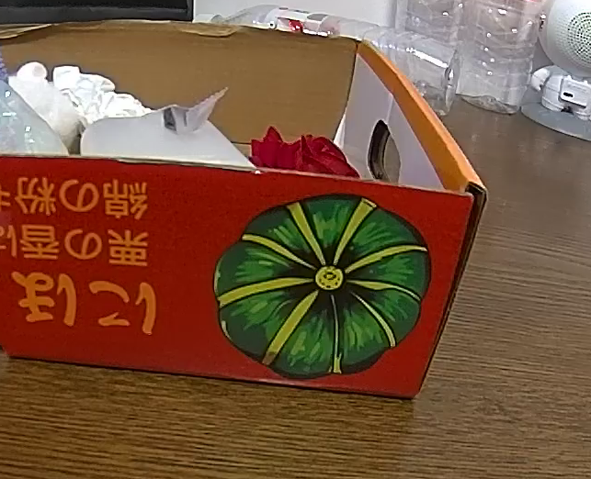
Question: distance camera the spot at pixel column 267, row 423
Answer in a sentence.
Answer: Its depth is about 7.6 in.

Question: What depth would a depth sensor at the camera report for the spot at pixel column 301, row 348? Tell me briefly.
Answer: Depth: 7.8 in.

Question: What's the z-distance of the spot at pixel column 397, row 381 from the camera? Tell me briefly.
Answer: Looks like 8.1 in.

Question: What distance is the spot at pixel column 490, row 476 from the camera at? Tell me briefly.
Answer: 7.3 in from the camera.

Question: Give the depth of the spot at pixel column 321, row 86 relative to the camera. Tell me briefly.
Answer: Roughly 15.2 in from the viewpoint.

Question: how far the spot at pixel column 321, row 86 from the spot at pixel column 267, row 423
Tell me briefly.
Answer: About 9.5 in, straight-line.

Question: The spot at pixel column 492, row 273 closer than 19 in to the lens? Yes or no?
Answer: Yes.

